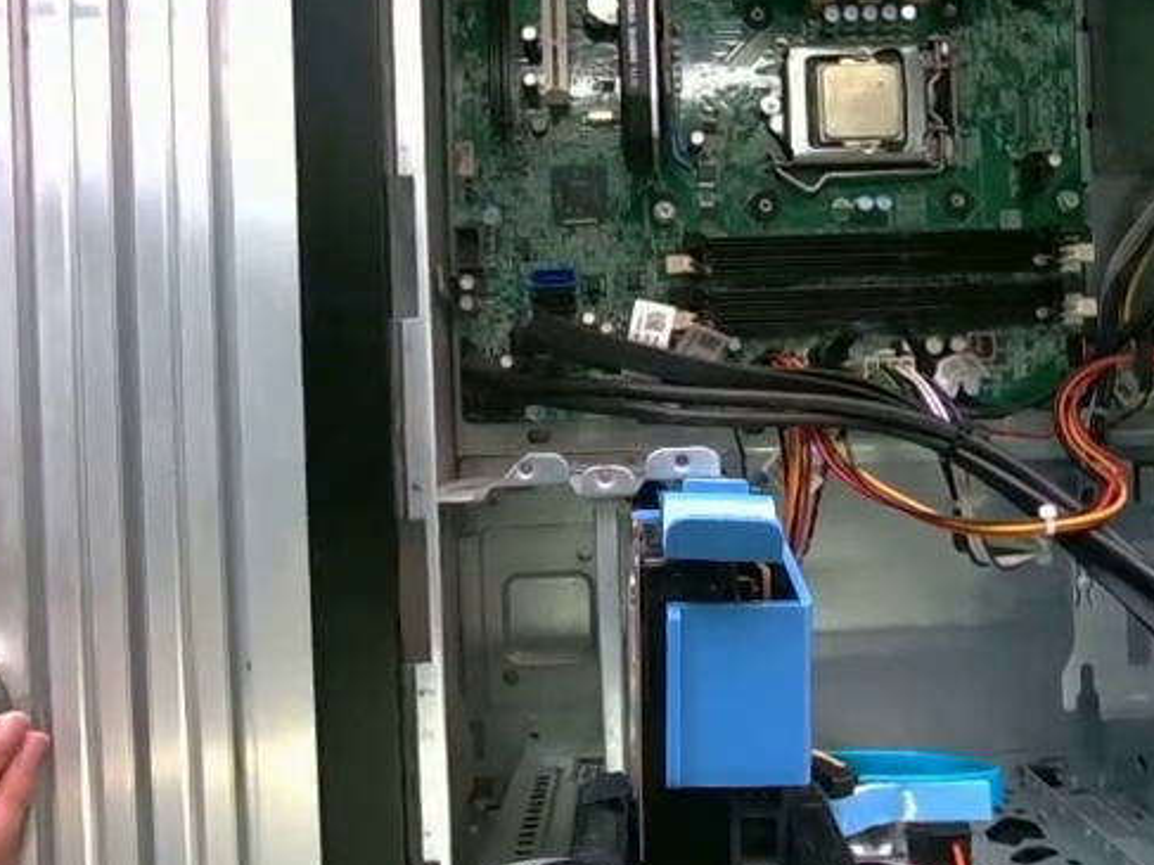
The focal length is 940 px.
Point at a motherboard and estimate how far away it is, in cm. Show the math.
Location: (764, 91)
Endpoints: (451, 127), (1084, 127)
Apparent size = 1084 - 451 = 633 px
Actual size: about 24.7 cm
Distance from the camera = focal length * actual size / apparent size = 940 * 24.7 / 633 = 36.7 cm
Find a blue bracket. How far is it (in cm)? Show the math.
Location: (738, 655)
Endpoints: (666, 635), (811, 632)
Apparent size = sqrt((811 - 666)^2 + (635 - 632)^2) = 145 px
Actual size: about 2.0 cm
Distance from the camera = focal length * actual size / apparent size = 940 * 2.0 / 145 = 13.0 cm
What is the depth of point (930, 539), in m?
0.379
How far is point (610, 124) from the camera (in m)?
0.361
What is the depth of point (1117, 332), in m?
0.350
